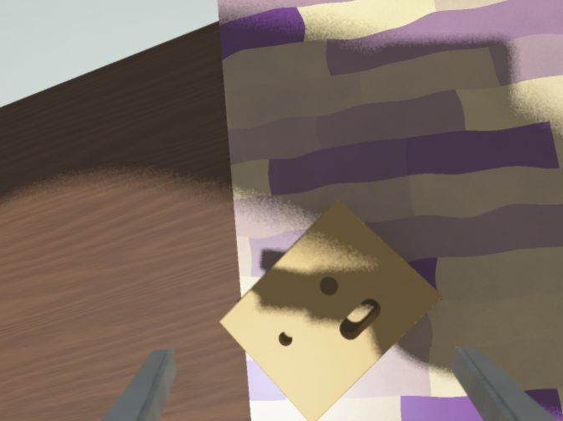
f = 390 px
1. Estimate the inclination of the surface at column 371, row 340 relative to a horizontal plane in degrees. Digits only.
0
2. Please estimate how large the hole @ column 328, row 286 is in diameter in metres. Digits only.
0.007
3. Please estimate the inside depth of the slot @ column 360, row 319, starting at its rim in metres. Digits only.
0.014
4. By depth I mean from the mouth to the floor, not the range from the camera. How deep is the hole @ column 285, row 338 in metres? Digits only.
0.007
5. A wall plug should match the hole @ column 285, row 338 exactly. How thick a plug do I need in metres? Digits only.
0.006
